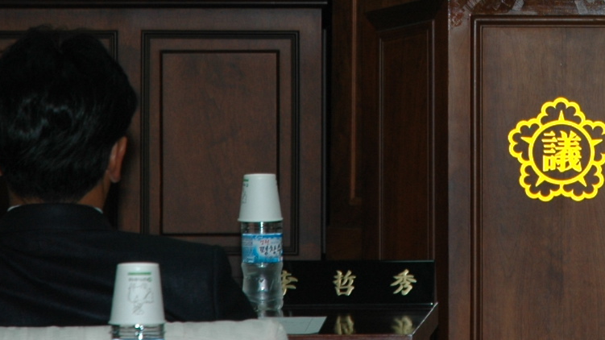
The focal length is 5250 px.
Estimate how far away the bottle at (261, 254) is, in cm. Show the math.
Edge pixels: (260, 173), (261, 317)
Actual size ≈ 22.3 cm
Apparent size = √((261 - 260)² + (317 - 173)²) = 144 px
Depth = focal length × actual size / apparent size = 5250 × 22.3 / 144 = 813.0 cm
